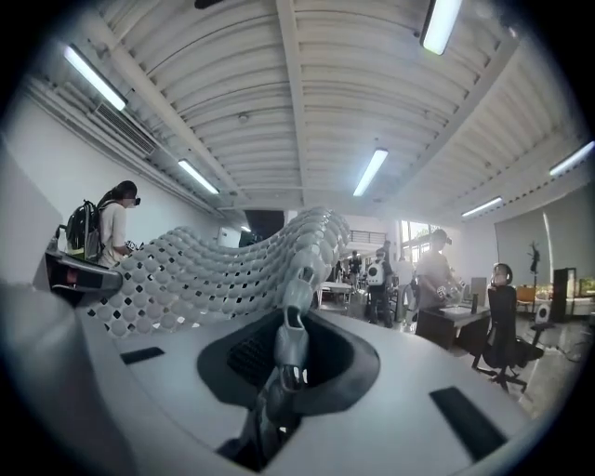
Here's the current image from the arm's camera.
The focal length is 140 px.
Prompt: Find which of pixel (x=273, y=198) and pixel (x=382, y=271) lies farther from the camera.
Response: Pixel (x=273, y=198)

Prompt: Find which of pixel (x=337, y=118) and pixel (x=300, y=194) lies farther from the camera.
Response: Pixel (x=300, y=194)

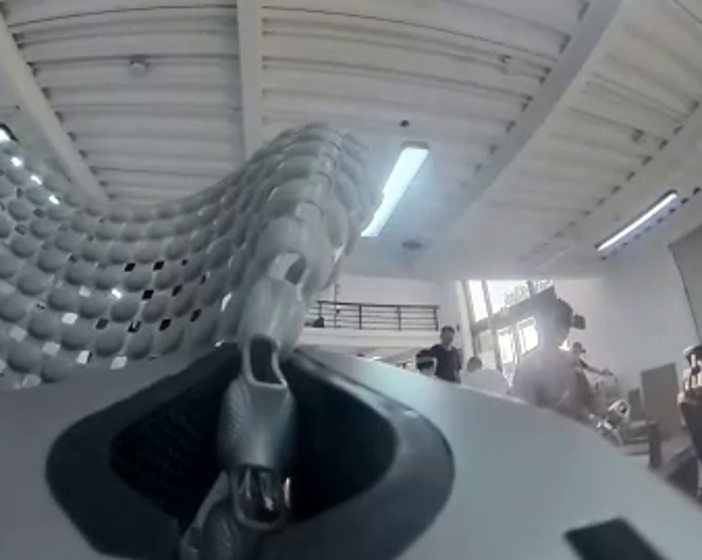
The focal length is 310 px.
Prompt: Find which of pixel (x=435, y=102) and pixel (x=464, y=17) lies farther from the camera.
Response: Pixel (x=435, y=102)

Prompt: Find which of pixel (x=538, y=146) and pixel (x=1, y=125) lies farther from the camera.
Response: Pixel (x=538, y=146)

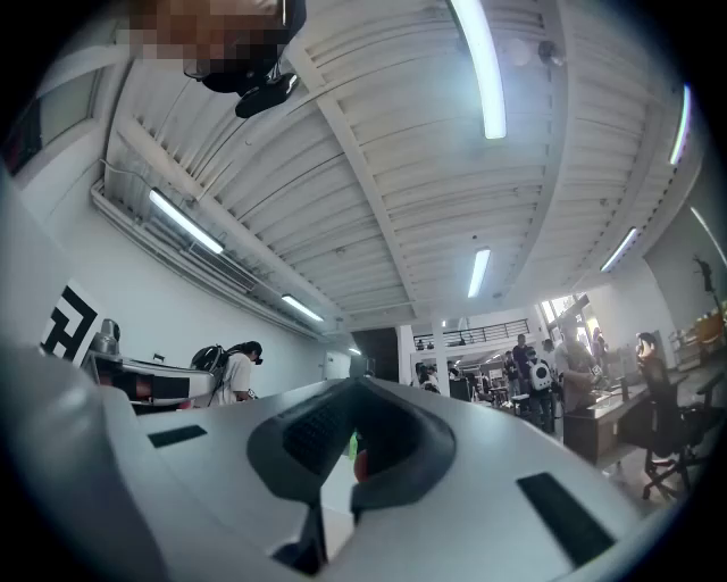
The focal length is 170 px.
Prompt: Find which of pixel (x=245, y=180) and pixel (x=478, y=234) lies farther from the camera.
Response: Pixel (x=478, y=234)

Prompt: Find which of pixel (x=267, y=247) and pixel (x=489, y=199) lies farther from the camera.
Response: Pixel (x=267, y=247)

